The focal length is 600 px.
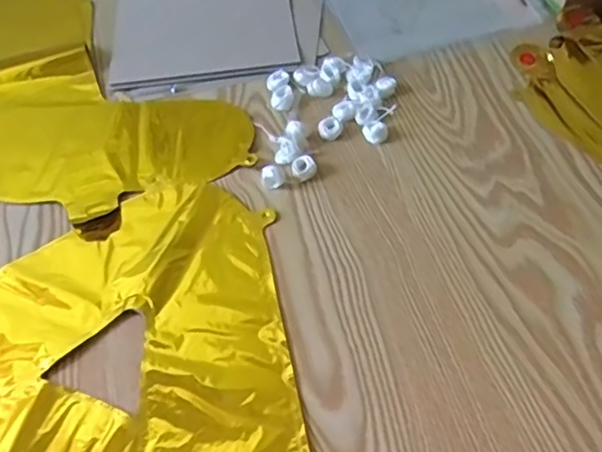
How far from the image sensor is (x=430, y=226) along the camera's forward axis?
473mm

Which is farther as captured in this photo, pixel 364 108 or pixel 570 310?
pixel 364 108

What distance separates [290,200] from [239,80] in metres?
0.174

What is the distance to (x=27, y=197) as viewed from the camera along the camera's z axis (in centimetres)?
52.0

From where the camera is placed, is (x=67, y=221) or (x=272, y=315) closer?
(x=272, y=315)

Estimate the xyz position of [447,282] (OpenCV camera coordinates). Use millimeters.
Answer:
(107, 41, 438)

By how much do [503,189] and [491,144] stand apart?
0.054 metres

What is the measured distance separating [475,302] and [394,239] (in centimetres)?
7.9

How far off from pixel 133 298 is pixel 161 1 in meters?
0.419

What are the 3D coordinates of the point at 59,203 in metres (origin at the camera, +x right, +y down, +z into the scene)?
(-0.206, -0.019, 0.513)

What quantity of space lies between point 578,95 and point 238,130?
12.59 inches

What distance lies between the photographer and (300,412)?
0.381m

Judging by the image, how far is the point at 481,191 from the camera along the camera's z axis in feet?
1.611

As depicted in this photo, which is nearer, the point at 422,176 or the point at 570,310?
the point at 570,310

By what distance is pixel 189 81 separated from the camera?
0.611 metres

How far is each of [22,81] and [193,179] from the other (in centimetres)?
24.7

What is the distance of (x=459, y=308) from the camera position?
16.67 inches

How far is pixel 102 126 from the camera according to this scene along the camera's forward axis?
57.5 centimetres

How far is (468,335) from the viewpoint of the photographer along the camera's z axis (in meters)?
0.410

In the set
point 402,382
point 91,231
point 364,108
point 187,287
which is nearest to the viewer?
point 402,382

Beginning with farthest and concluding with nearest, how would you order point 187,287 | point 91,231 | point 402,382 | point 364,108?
1. point 364,108
2. point 91,231
3. point 187,287
4. point 402,382

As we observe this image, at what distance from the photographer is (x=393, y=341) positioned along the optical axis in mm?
411

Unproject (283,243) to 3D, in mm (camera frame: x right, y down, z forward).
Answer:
(-14, 14, 471)
